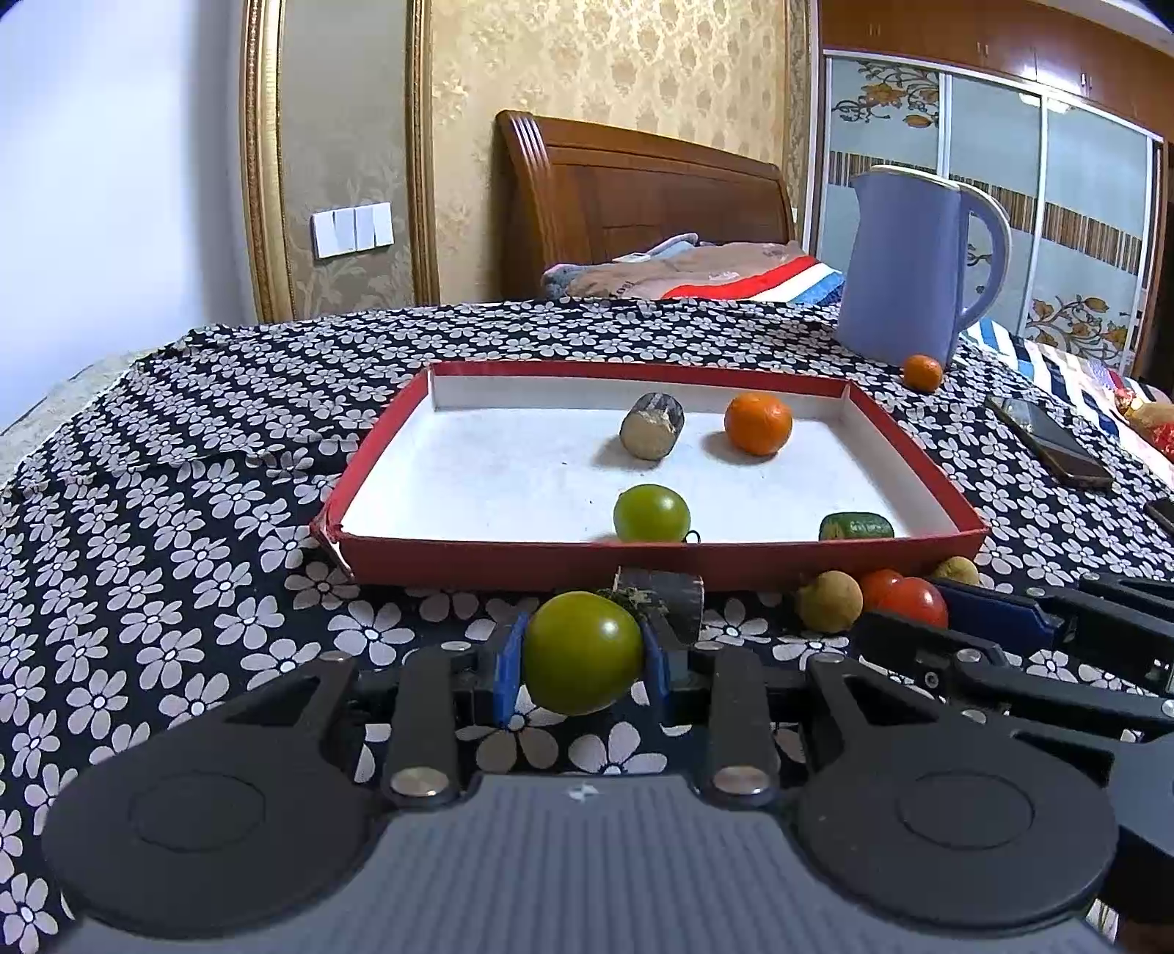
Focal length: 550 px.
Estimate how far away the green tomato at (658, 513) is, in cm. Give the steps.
True size ≈ 3.5 cm
Opposite edges: (613, 513), (689, 513)
Size in pixels = 689 - 613 = 76 px
Depth = focal length * true size / size in pixels = 550 * 3.5 / 76 = 25.3 cm
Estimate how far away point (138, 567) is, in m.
0.235
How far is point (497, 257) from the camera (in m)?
1.285
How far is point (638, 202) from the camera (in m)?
1.489
